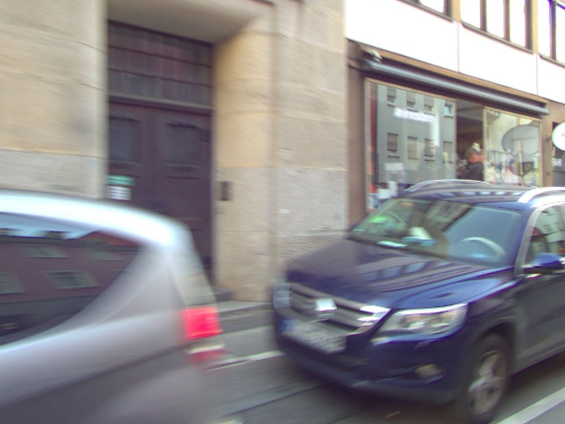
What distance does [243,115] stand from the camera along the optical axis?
23.7 ft

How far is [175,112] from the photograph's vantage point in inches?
280

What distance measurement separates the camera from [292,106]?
295 inches

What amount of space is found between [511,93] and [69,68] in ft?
36.1

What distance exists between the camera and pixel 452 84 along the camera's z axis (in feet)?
36.5

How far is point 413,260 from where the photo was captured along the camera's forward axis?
181 inches

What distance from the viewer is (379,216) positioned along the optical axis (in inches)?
218

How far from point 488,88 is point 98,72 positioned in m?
9.32

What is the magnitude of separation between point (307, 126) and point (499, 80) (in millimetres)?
7016

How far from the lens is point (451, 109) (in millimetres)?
12980

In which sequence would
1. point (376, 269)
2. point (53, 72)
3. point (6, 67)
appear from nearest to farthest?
point (376, 269) → point (6, 67) → point (53, 72)

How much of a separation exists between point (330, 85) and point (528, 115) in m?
8.68

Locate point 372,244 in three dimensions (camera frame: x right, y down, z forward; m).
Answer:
(0.76, 0.27, 4.92)

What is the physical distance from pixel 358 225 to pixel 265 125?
227cm

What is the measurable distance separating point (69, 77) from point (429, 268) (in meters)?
3.68

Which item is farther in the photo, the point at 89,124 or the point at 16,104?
the point at 89,124

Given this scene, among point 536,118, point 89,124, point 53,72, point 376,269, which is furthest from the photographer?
point 536,118

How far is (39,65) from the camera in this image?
194 inches

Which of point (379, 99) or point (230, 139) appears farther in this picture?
point (379, 99)

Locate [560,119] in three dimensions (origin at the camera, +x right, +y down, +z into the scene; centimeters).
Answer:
(714, -233, 1566)

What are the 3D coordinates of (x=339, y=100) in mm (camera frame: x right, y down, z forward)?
(801, -1568, 8199)

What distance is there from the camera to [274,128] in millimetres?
7291

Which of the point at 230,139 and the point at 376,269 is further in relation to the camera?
the point at 230,139
